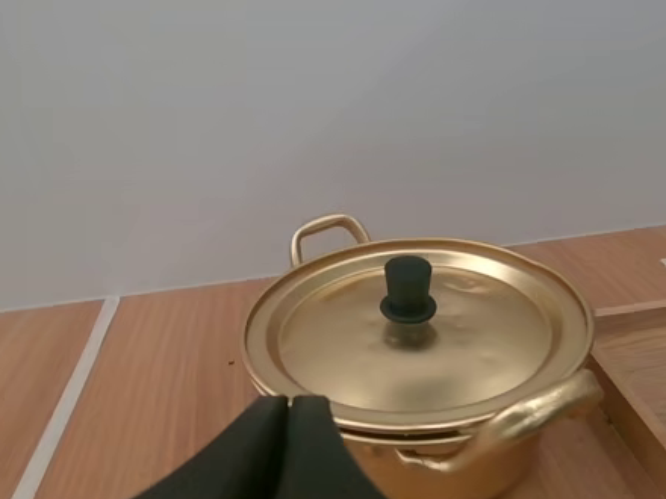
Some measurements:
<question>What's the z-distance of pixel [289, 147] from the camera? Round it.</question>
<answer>49 cm</answer>
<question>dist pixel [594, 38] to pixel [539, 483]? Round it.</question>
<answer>36 cm</answer>
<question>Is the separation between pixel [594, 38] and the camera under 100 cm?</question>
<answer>yes</answer>
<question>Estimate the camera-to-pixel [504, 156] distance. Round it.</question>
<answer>51 cm</answer>
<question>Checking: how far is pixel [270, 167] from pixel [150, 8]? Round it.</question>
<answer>15 cm</answer>
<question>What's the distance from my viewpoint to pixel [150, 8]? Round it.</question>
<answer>43 cm</answer>
